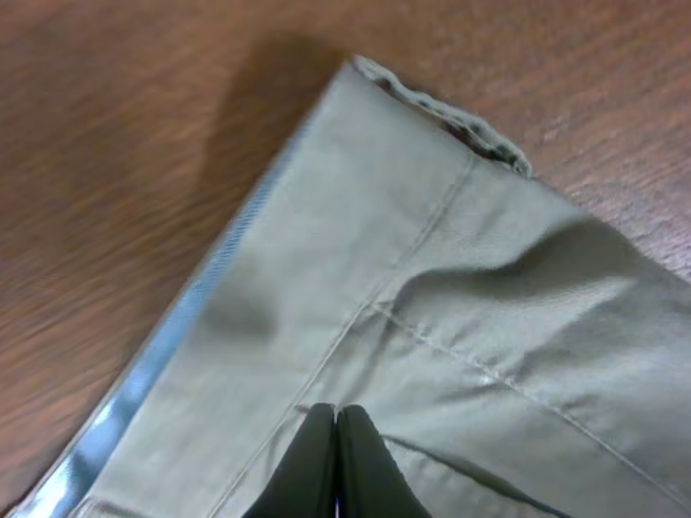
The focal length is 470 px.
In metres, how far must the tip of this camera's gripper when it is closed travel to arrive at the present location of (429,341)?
0.04

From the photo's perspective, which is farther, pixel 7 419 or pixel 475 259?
pixel 7 419

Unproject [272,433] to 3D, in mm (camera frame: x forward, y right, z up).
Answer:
(134, -21, -50)

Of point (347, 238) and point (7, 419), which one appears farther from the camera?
point (7, 419)

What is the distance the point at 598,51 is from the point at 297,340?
0.11 m

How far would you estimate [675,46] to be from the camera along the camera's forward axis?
12.0cm

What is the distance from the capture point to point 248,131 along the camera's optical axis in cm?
12.5

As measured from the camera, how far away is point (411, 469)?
0.453 ft

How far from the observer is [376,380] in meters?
0.13

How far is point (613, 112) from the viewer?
0.12 meters

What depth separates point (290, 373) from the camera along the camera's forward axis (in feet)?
0.42

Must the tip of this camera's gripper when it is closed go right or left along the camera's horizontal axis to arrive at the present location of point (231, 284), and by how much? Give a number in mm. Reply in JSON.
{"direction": "left", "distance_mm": 28}

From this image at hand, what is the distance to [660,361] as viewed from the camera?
0.12 metres

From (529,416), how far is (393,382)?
39mm

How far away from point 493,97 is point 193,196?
0.09 metres

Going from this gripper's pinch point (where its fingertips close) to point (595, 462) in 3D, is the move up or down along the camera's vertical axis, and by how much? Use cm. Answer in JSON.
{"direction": "down", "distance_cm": 2.4}

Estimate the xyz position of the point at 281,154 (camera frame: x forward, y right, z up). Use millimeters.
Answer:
(126, -17, 28)

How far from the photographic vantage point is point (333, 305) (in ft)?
0.41

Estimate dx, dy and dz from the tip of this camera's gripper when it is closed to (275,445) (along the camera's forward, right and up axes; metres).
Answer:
(0.040, -0.018, -0.020)

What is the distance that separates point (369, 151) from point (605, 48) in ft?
0.22

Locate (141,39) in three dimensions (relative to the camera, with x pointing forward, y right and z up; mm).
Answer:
(119, -53, 57)

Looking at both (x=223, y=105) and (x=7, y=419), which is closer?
(x=223, y=105)

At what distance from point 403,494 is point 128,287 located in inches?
4.15

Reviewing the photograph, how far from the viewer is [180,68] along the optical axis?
0.12 meters
